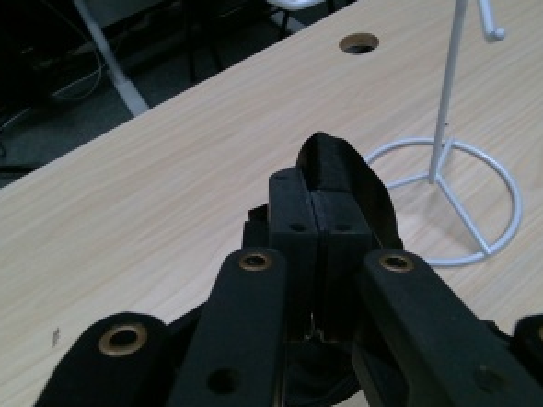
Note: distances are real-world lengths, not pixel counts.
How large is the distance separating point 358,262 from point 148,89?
5.358 feet

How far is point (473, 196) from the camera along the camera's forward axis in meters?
0.329

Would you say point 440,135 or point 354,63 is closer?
point 440,135

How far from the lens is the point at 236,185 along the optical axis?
0.381 metres

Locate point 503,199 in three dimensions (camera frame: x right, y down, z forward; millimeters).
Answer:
(189, -3, 322)

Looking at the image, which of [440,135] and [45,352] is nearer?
[440,135]

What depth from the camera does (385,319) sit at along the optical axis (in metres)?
0.067

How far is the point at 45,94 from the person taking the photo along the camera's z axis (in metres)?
1.394

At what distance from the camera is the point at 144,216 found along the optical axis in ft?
1.233

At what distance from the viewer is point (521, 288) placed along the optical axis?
0.908 ft

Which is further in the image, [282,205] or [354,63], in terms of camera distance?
[354,63]

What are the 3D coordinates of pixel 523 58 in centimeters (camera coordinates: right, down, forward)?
(27.6, -15.9, 42.9)

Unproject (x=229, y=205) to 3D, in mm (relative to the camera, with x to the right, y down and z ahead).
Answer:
(-39, 2, 367)

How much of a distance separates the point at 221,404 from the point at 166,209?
1.124ft

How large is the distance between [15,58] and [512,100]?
143.8cm

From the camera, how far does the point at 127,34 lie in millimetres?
1811

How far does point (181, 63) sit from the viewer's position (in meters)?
1.645

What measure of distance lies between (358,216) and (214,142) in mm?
348

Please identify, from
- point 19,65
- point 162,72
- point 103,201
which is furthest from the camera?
point 162,72

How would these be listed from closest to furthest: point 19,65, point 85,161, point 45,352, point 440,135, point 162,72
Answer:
1. point 440,135
2. point 45,352
3. point 85,161
4. point 19,65
5. point 162,72

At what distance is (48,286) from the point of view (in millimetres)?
344

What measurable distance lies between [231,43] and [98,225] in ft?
4.724

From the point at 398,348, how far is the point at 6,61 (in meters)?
1.608
